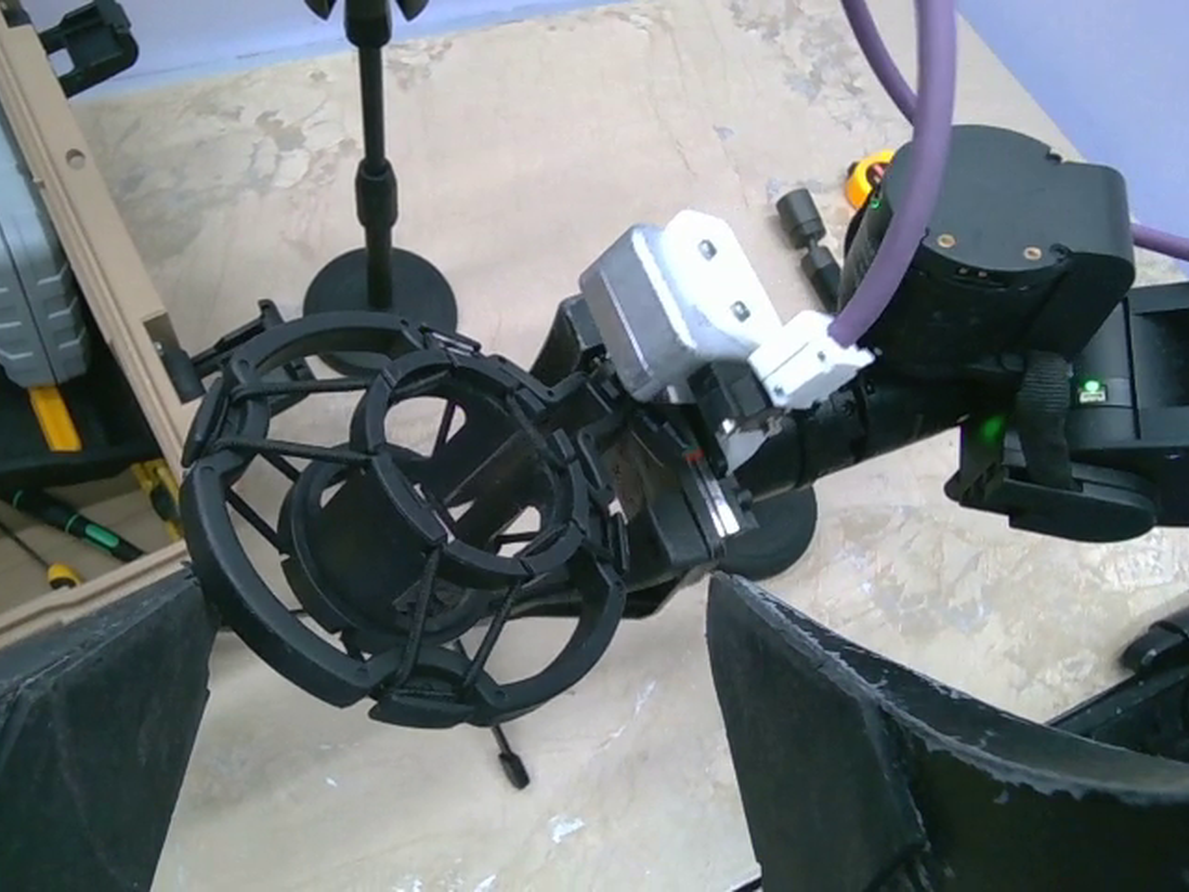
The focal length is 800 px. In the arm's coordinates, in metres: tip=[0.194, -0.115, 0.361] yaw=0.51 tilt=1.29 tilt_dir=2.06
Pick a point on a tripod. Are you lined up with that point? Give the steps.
Tripod: pixel (383, 279)
Spot straight below the gripper: (433, 755)
Error right in the image ≈ -0.047 m
Error up in the image ≈ 0.293 m
Image right, in the arm's axes = (cos(yaw), sin(yaw)) = (cos(0.51), sin(0.51)) = (0.873, 0.488)
Image up, in the arm's axes = (-sin(yaw), cos(yaw)) = (-0.488, 0.873)
Move = error right × image right + error up × image up = -0.047 × (0.873, 0.488) + 0.293 × (-0.488, 0.873) = (-0.184, 0.233) m
Target = tip + move = (0.194, -0.115) + (-0.184, 0.233) = (0.010, 0.118) m
Distance to move = √((-0.184)² + 0.233²) = 0.297 m
Lined up (within 0.02 m)? 0.297 ≥ 0.02, so no
